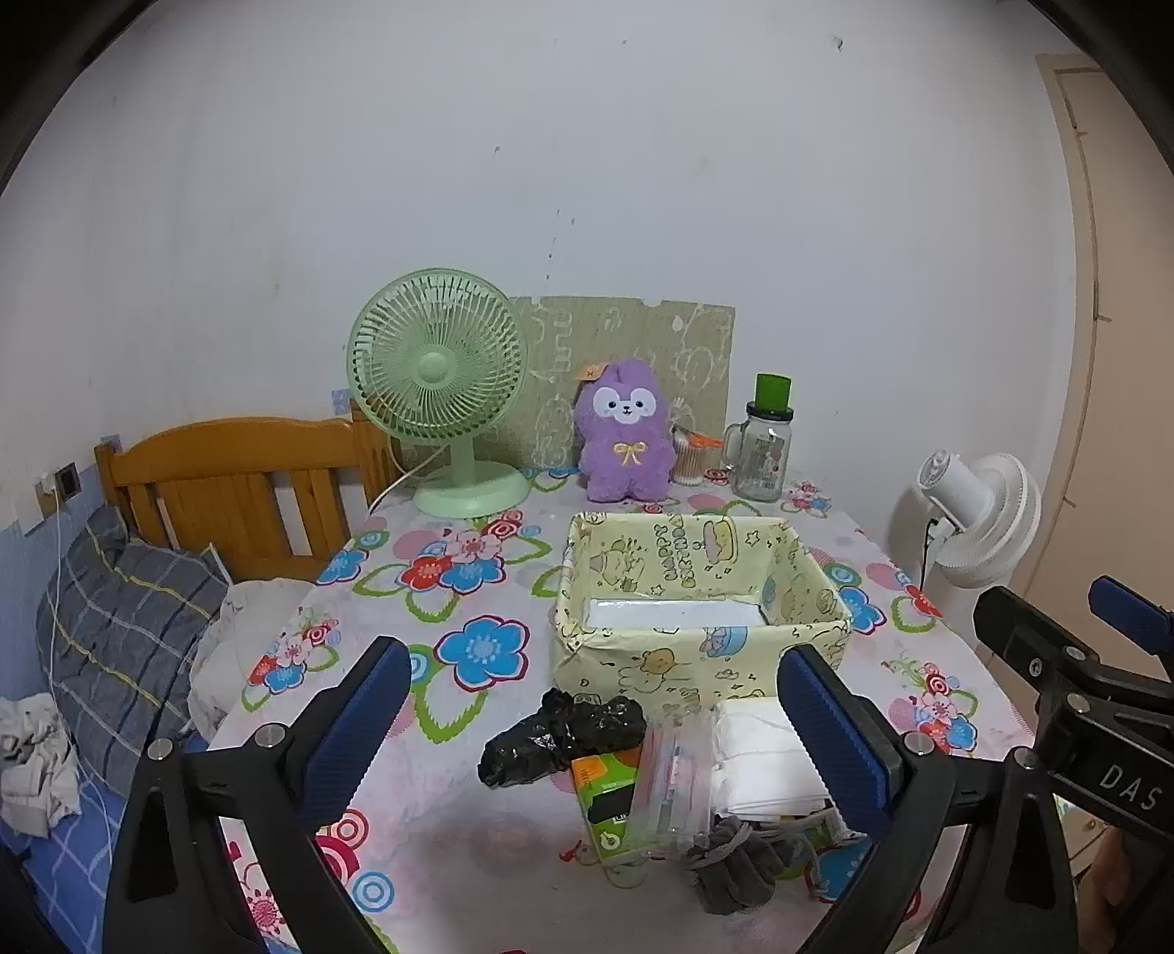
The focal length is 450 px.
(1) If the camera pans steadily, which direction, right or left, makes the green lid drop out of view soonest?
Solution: Left
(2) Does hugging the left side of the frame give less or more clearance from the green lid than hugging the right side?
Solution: More
